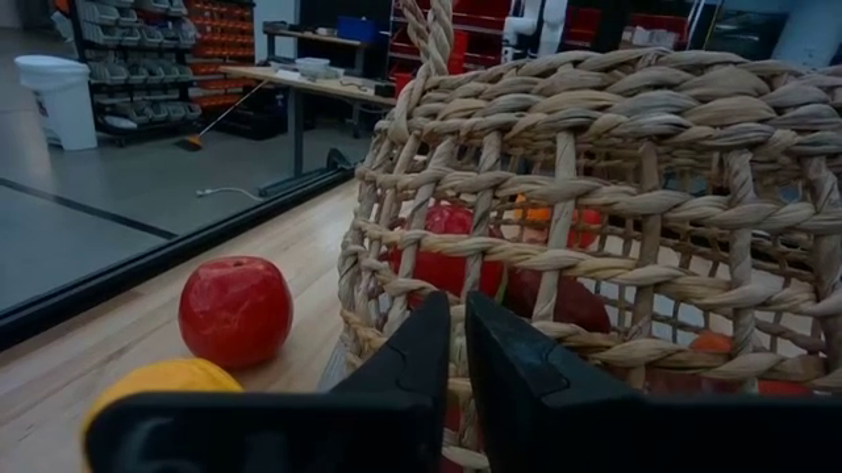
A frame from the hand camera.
lateral correction for the glossy red tomato at pixel <234, 308>	Left.
the glossy red tomato at pixel <234, 308> observed depth	29.6 centimetres.
